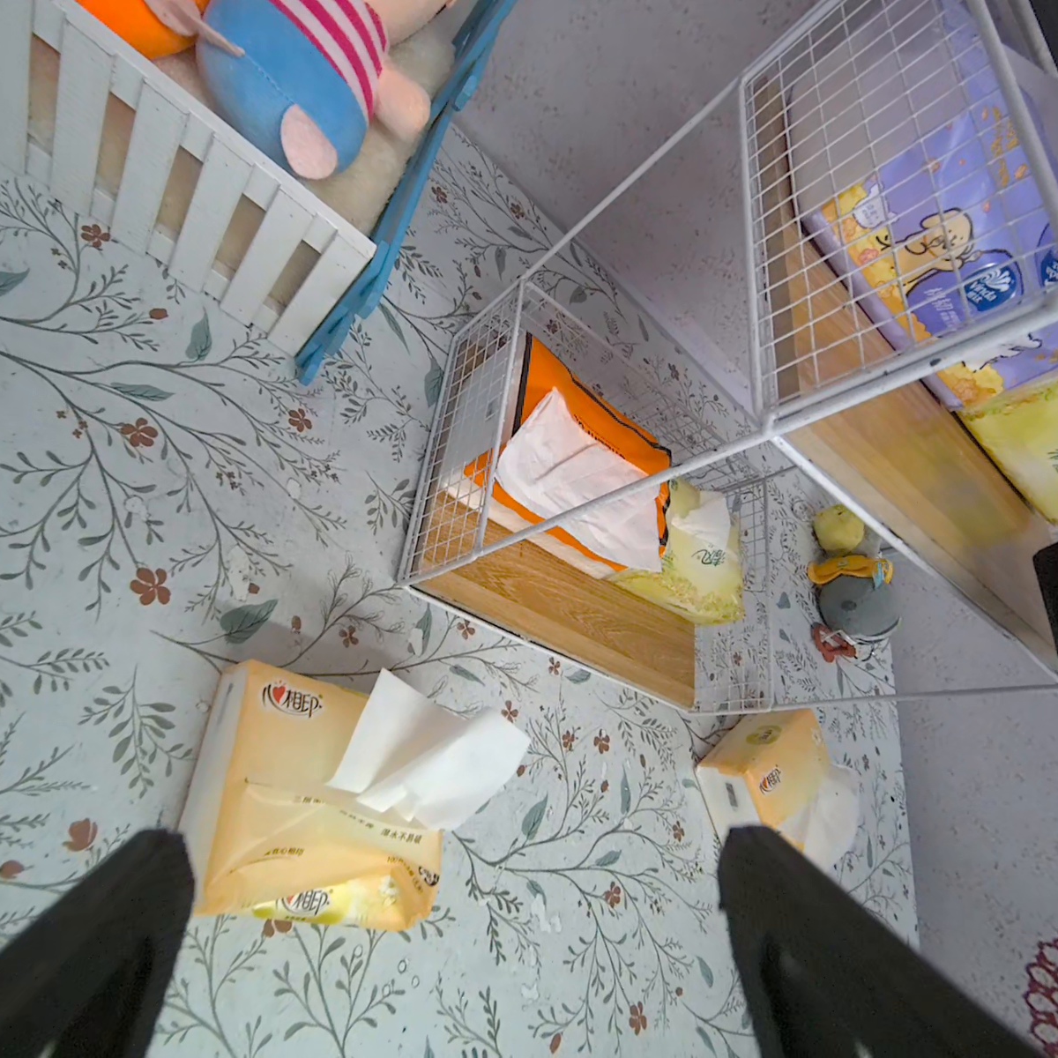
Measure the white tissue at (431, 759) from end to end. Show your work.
Physical size ≈ 7.0 cm
Edge pixels: (357, 724), (496, 791)
Apparent size = √((496 - 357)² + (791 - 724)²) = 154 px
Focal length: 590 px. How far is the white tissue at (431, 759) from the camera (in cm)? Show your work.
Distance from the camera = focal length × physical size / apparent size = 590 × 7.0 / 154 = 26.8 cm
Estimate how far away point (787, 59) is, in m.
0.263
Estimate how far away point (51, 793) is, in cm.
25.2
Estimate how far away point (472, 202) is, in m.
0.502
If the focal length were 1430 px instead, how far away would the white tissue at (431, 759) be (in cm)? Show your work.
Distance from the camera = focal length × physical size / apparent size = 1430 × 7.0 / 154 = 65.0 cm
